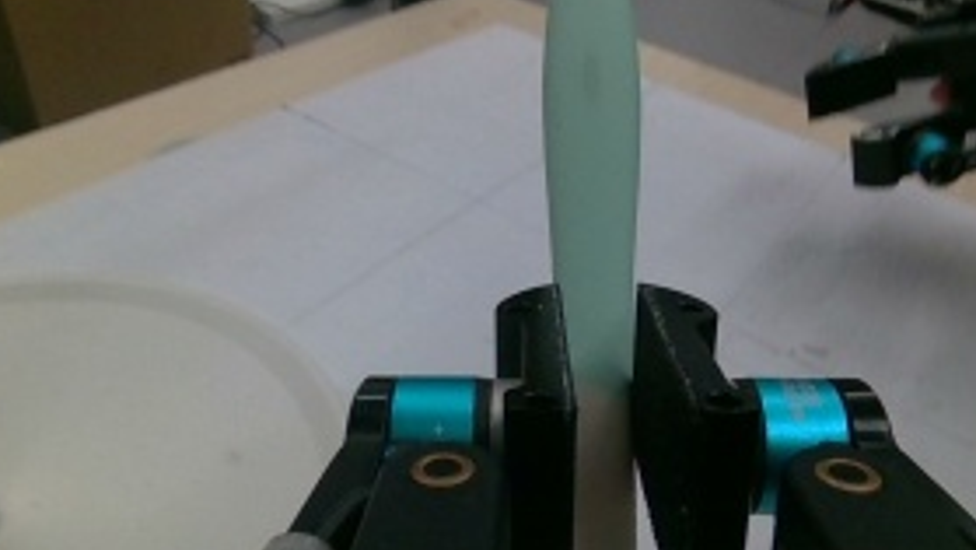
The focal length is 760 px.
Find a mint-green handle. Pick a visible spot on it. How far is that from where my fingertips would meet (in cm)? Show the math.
Where the fingertips would meet: at (589, 365), depth ~ 11.4 cm
Mint-green handle: at (589, 29), depth ~ 13.0 cm
Ahead = object depth - fingertip depth = 13.0 - 11.4 = 1.6 cm
Right of the fingertips ~ 0.1 cm
Down from the fingertips ~ -5.7 cm
Straight-line distance = sqrt(ahead**2 + right**2 + down**2) = sqrt(1.6**2 + 0.1**2 + (-5.7)**2) = 5.9 cm
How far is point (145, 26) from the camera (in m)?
1.505
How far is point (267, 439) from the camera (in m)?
0.227
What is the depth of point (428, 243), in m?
0.329
